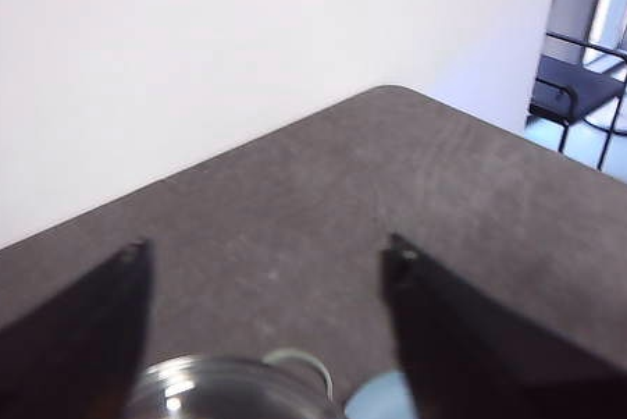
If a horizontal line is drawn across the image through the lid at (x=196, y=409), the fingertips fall above it.
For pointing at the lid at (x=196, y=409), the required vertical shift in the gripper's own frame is down.
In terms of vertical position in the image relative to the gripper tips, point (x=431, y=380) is further down.
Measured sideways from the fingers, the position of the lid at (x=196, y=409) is 6cm left.
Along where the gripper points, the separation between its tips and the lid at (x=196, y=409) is 28cm.
